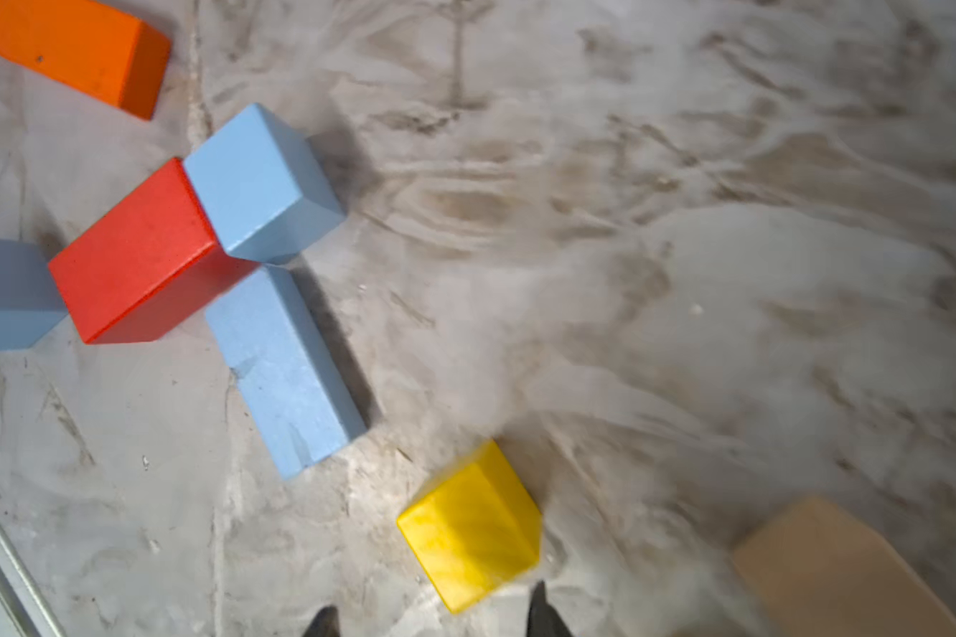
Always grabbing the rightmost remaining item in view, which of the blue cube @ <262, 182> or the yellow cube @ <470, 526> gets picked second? the blue cube
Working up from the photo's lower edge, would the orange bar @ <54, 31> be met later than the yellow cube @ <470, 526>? yes
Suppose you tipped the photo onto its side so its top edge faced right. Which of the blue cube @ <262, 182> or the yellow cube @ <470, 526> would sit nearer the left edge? the yellow cube
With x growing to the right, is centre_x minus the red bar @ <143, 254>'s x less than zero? no
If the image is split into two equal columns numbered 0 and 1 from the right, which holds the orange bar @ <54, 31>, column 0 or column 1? column 1
